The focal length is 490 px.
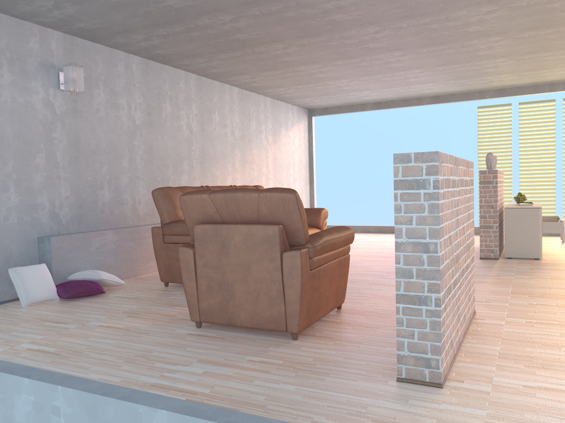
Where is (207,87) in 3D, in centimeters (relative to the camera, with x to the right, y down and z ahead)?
(-104, -173, 680)

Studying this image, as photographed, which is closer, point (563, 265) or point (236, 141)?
point (563, 265)

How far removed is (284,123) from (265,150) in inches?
36.3

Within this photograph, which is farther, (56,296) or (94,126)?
(94,126)

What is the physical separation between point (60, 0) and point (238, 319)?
9.64 feet

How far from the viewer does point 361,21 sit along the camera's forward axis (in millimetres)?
4637

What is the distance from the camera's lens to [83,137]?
492 centimetres

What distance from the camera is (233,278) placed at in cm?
303

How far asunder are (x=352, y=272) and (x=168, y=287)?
1.90 meters

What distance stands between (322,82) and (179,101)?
2.24 meters

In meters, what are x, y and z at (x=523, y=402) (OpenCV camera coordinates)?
(0.99, 0.79, 2.02)

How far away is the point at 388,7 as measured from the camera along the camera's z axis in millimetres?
4284

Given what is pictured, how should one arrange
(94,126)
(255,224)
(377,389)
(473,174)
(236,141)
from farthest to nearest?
(236,141) → (94,126) → (473,174) → (255,224) → (377,389)

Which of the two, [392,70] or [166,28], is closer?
[166,28]

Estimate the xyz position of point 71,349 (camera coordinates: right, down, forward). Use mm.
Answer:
(-1244, 814, 2883)

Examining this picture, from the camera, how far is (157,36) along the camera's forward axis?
16.1ft

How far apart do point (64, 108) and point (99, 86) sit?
534 millimetres

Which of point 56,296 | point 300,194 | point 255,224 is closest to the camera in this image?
point 255,224

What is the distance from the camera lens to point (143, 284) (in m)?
4.84

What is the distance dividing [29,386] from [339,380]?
1361 millimetres

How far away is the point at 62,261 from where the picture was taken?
449 cm

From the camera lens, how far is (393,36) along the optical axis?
5132 mm

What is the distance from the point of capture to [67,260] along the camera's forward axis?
454cm
